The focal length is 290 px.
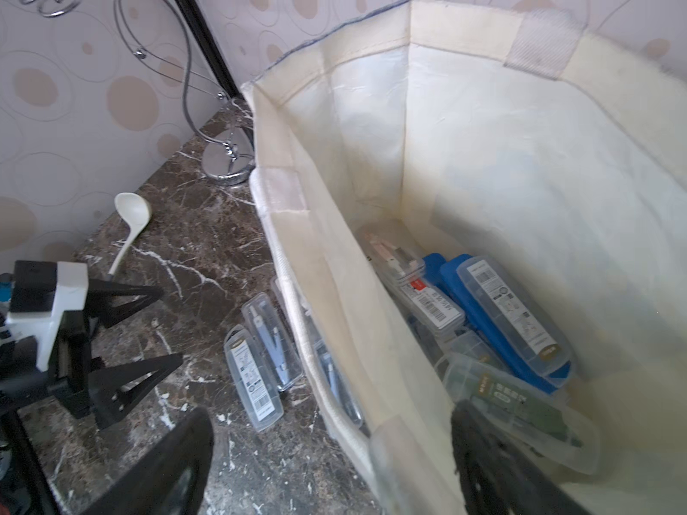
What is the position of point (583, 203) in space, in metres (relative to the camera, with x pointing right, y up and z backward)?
(0.175, 0.037, -0.219)

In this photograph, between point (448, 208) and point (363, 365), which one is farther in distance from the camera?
point (448, 208)

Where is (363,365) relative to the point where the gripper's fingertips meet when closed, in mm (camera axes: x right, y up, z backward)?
(14, 1, -46)

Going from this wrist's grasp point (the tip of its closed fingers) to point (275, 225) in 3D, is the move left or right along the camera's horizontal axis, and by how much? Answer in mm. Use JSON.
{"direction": "left", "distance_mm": 39}

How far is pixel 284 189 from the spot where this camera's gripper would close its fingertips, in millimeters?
144

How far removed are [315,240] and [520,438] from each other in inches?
10.13

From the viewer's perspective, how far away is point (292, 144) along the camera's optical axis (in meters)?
0.228

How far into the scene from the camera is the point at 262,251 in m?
0.503

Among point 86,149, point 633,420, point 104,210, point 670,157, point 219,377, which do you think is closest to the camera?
point 670,157

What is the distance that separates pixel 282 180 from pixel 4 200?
0.666 meters

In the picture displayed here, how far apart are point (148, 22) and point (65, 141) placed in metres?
0.282

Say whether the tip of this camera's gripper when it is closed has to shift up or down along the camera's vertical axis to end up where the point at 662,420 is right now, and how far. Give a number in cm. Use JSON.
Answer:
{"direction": "down", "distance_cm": 5.8}

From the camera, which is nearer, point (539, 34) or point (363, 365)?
point (363, 365)

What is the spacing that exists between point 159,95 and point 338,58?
61.3cm

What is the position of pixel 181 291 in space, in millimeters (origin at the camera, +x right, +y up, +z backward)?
(-285, -55, -493)

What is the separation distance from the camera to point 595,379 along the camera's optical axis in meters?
0.273

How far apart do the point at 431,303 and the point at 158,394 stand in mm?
413

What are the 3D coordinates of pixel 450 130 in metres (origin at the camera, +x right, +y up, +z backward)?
(0.100, 0.112, -0.277)

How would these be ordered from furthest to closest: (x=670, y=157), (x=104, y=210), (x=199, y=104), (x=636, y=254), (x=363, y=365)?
1. (x=199, y=104)
2. (x=104, y=210)
3. (x=636, y=254)
4. (x=670, y=157)
5. (x=363, y=365)

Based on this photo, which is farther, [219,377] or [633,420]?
[219,377]

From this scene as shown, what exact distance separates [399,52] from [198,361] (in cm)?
45.2

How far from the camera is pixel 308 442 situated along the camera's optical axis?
14.27 inches

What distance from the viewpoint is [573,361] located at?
0.287 metres

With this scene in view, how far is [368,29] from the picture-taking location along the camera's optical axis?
0.749ft

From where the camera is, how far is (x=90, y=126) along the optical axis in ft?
1.849

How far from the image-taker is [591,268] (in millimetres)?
231

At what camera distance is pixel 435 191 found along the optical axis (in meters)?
0.339
